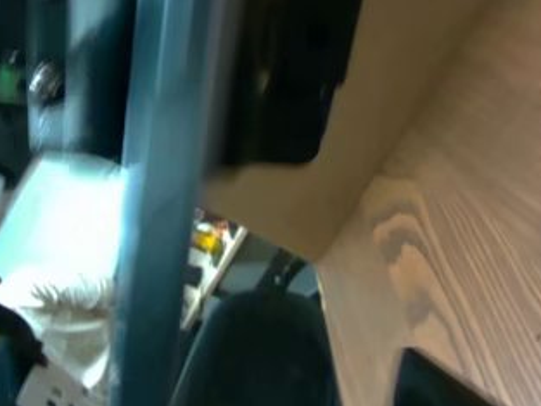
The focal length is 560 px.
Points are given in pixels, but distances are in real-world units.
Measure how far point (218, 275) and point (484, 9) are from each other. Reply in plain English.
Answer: The distance separating point (218, 275) and point (484, 9) is roughly 1652 millimeters.
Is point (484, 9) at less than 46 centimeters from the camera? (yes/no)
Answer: No.
